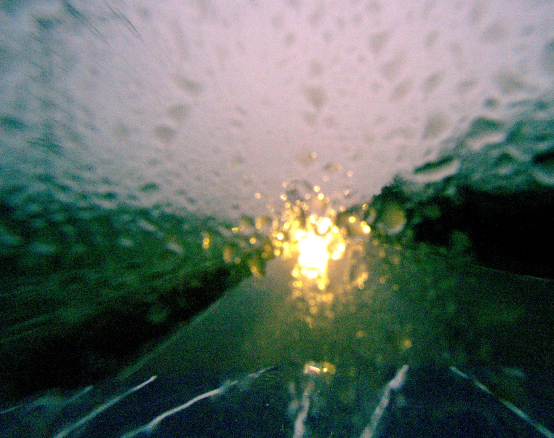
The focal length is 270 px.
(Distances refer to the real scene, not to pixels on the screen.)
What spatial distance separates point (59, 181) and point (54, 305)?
1797cm

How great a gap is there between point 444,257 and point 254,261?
9419 millimetres

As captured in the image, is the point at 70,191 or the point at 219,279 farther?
the point at 70,191

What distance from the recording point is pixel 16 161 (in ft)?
85.6

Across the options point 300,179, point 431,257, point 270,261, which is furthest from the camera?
point 300,179

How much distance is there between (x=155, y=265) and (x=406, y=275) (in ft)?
68.0

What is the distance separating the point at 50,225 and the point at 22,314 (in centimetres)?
2242

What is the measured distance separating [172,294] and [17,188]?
2641 centimetres

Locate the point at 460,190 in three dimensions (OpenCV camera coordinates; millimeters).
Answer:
(12917, -1984, 17174)

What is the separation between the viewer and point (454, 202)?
1712 centimetres

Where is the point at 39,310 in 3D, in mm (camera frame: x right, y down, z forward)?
(-8468, 3405, 11197)

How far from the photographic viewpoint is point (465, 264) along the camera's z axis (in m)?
9.52

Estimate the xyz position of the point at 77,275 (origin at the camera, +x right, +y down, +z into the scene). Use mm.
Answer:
(-12752, 3815, 19862)

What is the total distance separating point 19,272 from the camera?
23757 mm

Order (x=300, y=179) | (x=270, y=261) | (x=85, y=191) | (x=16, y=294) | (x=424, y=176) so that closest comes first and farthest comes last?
(x=270, y=261) < (x=16, y=294) < (x=85, y=191) < (x=424, y=176) < (x=300, y=179)

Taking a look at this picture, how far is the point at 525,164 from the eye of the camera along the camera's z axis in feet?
44.0

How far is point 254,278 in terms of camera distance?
949 centimetres

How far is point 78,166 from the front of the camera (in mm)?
28725

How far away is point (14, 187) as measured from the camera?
26.2 meters

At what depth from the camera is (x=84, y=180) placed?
28.9 metres

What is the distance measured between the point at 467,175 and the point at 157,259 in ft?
90.5

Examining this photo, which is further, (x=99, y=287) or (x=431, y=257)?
(x=99, y=287)

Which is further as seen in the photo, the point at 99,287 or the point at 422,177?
the point at 422,177
